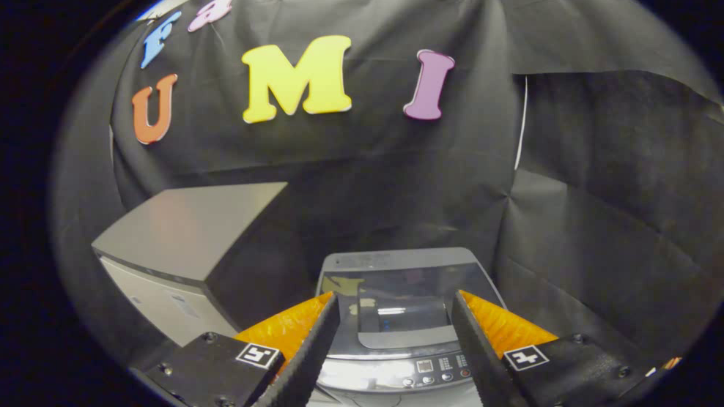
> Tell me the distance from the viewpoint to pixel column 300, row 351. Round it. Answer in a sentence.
Relative to the camera, pixel column 300, row 351 sits at a depth of 8 centimeters.
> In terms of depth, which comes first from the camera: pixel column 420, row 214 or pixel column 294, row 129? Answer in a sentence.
Between pixel column 420, row 214 and pixel column 294, row 129, the one that comes first in depth is pixel column 294, row 129.
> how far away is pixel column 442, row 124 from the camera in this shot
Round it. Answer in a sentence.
The depth of pixel column 442, row 124 is 73 centimeters.
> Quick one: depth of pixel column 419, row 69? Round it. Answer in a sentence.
Pixel column 419, row 69 has a depth from the camera of 63 centimeters.
